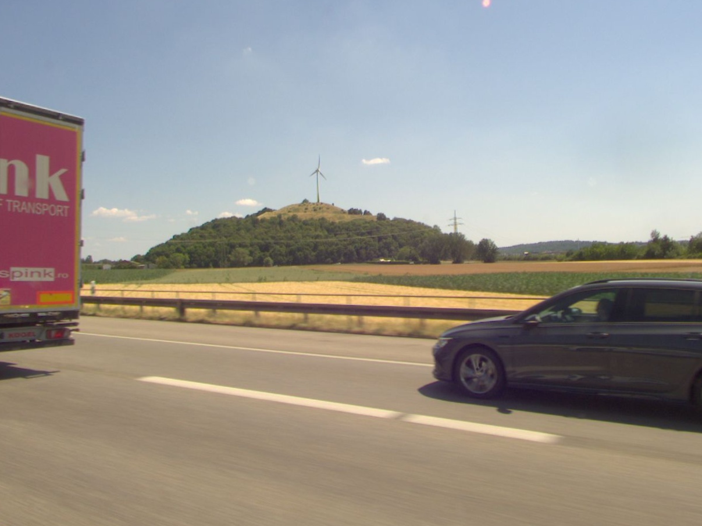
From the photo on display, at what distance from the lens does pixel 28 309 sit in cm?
791

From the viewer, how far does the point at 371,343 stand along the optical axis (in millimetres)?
13195

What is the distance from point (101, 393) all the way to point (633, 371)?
21.3ft

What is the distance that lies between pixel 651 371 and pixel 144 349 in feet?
31.7

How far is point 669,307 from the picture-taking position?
6.10 meters

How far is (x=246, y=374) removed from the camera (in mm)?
9021

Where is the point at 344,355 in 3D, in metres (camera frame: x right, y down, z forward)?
(-0.11, 1.73, 11.00)

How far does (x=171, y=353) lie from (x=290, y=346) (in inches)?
98.5

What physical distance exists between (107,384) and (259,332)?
7714 mm

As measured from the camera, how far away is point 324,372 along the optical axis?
361 inches

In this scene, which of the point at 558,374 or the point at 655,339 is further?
the point at 558,374

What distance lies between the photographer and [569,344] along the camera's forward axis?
20.9ft

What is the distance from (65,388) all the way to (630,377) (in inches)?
282

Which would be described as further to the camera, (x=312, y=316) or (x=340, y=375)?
(x=312, y=316)

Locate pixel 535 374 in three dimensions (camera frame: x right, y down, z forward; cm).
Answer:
(217, 126, 661)

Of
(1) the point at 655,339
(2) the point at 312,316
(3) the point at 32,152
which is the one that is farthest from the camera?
(2) the point at 312,316

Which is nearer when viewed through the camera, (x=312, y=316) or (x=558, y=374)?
(x=558, y=374)

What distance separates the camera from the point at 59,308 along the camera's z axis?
8.26 meters

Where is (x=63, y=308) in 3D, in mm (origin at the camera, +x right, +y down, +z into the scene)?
(-4067, 622, 8314)

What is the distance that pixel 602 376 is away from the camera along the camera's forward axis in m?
6.15

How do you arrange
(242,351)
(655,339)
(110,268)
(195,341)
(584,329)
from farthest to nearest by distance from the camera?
(195,341) > (242,351) > (110,268) > (584,329) > (655,339)

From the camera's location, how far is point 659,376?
5851mm

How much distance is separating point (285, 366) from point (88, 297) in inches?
126
